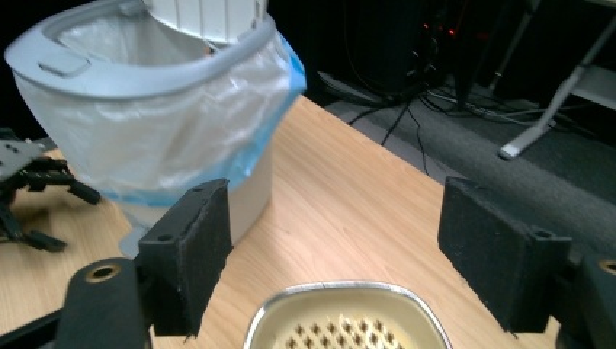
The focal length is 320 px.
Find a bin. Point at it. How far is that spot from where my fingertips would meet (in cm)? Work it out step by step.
Where the fingertips would meet: pixel (332, 192), depth: about 11.2 cm
Bin: pixel (146, 109), depth: about 21.5 cm
Ahead = object depth - fingertip depth = 21.5 - 11.2 = 10.3 cm
Right of the fingertips: about -11.9 cm
Down from the fingertips: about -5.1 cm
Distance = sqrt(ahead^2 + right^2 + down^2) = sqrt(10.3^2 + (-11.9)^2 + (-5.1)^2) = 16.5 cm
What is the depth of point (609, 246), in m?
1.238
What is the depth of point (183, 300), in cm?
6.7
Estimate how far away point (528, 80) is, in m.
1.816
